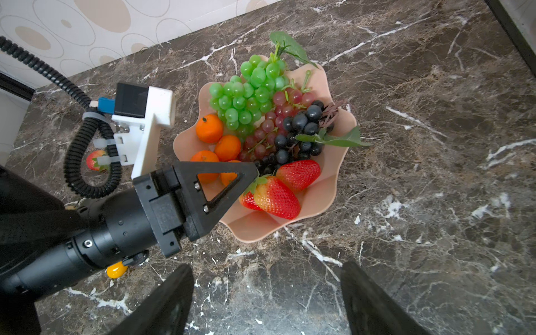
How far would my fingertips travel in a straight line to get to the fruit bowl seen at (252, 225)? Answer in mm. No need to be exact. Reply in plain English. From the fingertips, the distance to the fruit bowl comes to 138mm.
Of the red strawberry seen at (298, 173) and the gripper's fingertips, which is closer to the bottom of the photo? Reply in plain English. The gripper's fingertips are closer to the bottom edge than the red strawberry seen at (298, 173).
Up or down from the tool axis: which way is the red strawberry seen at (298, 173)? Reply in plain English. To aim directly at the red strawberry seen at (298, 173), the end effector must shift, in its own frame, down.
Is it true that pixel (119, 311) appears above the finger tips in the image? No.
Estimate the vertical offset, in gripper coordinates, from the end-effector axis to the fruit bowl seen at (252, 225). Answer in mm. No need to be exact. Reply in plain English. The gripper's vertical error to the fruit bowl seen at (252, 225), expressed in its own frame, is 77mm down.
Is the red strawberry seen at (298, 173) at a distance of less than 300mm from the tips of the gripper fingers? yes
